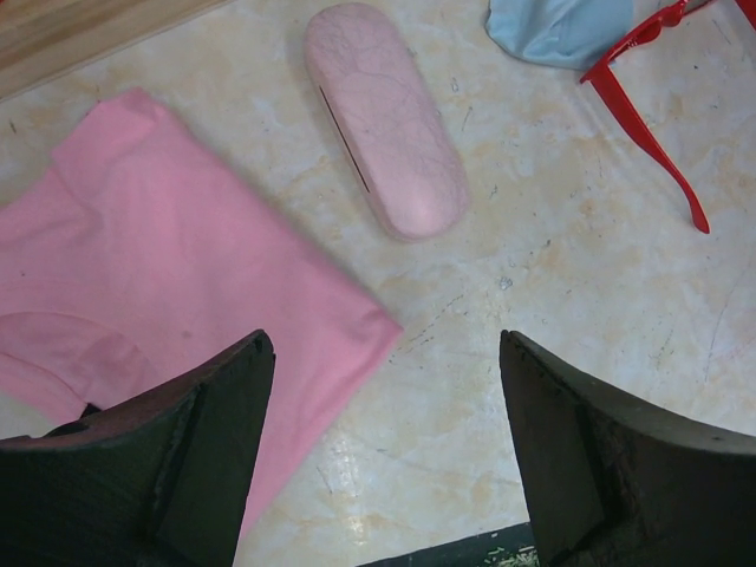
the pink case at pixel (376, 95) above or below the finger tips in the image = Above
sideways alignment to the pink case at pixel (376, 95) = Left 8 mm
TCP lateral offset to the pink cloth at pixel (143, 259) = Left 144 mm
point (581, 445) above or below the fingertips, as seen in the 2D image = Below
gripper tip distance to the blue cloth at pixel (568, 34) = 301 mm
